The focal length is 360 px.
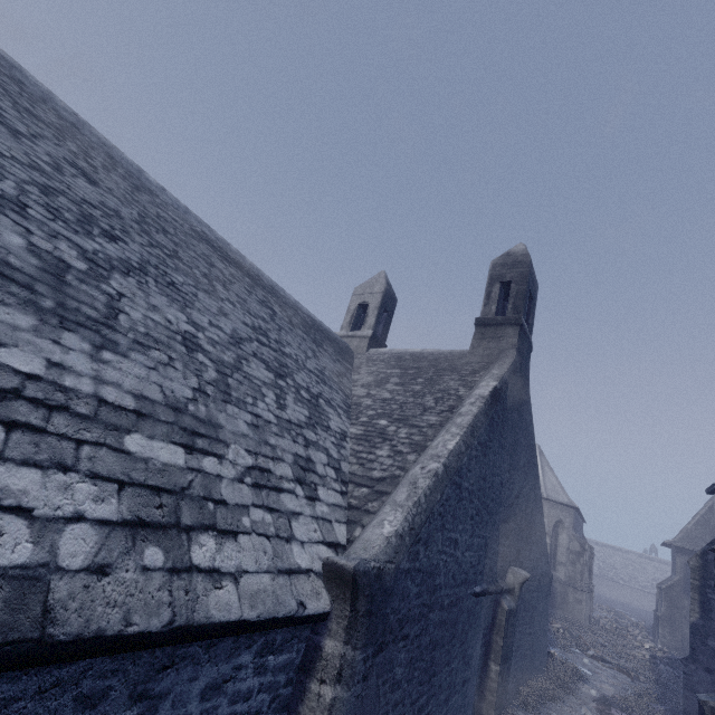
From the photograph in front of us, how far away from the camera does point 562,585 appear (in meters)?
25.4

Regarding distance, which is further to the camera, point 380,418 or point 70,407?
point 380,418

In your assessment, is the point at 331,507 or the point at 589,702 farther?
the point at 589,702

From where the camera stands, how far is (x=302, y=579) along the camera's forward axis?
3367mm

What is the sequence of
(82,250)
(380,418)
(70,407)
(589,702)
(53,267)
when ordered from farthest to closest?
(589,702), (380,418), (82,250), (53,267), (70,407)

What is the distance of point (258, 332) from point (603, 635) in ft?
101

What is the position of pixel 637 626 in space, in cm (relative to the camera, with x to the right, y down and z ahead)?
(2591, 2487, 3309)

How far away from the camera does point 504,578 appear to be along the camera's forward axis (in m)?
9.12

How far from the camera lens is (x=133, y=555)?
2.30m

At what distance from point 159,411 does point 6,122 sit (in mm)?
4895

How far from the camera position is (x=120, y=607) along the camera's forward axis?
6.68ft

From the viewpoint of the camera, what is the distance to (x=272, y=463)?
14.1ft

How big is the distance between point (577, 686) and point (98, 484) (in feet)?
55.1

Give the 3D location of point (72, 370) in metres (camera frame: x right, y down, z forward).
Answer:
(-2.30, 0.10, 2.88)

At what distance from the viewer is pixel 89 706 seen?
2.04 meters

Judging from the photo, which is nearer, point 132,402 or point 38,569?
point 38,569

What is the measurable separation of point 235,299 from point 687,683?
16.3 m

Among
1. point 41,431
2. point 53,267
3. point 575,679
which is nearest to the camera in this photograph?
point 41,431

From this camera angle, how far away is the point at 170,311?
4.76 metres

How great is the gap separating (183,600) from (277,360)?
4.65 metres

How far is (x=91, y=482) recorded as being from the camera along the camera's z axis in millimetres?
2408

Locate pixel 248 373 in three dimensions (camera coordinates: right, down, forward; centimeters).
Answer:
(-164, 24, 538)

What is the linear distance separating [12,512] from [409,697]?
4.96m
